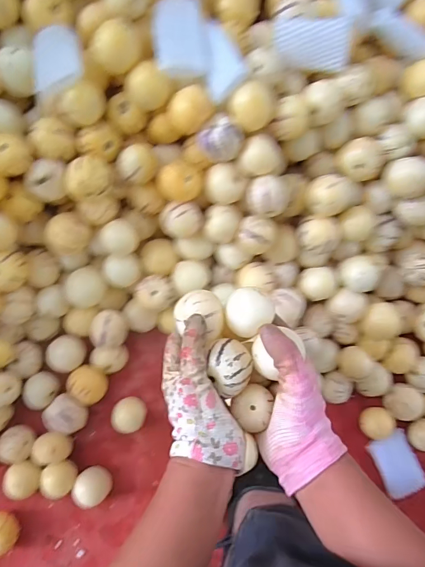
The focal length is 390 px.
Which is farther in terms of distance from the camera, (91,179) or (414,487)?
(414,487)

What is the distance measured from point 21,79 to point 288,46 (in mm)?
311

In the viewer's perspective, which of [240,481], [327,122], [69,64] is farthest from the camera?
[240,481]

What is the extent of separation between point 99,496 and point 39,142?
1.547 feet

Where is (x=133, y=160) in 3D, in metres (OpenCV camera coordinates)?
(-0.095, -0.149, 0.467)

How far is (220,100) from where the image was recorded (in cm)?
44.4

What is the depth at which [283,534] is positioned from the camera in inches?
14.65

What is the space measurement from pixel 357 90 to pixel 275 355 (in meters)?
0.35

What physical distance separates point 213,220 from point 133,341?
226 mm

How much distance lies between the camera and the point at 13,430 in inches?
21.25

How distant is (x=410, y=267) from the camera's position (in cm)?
57.2

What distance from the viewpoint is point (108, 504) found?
1.844 ft

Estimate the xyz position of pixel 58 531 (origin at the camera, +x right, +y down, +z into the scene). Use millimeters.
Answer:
(-219, 354, 552)

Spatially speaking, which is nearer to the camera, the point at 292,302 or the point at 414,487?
the point at 292,302

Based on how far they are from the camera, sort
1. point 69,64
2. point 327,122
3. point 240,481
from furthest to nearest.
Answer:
point 240,481, point 327,122, point 69,64

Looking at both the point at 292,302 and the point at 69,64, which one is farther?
the point at 292,302

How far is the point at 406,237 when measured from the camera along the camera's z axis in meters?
0.59

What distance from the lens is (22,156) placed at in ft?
1.46

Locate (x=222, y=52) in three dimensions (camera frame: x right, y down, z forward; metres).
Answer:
(0.011, -0.257, 0.431)

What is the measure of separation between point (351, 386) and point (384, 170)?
1.043ft

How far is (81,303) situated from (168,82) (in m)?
0.30

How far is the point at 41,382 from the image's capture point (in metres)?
0.55

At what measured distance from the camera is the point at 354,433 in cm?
60.2
